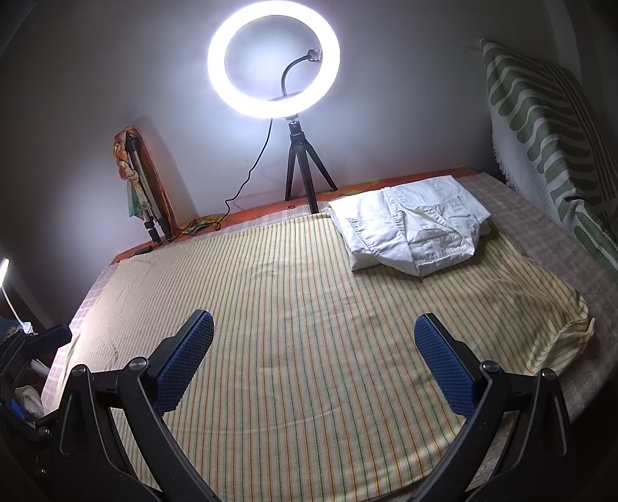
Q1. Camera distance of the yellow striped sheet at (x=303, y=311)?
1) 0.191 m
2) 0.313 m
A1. 2) 0.313 m

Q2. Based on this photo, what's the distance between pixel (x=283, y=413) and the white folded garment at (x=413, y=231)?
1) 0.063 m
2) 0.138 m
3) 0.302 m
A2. 3) 0.302 m

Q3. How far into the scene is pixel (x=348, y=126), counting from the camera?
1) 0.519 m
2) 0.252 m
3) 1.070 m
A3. 1) 0.519 m

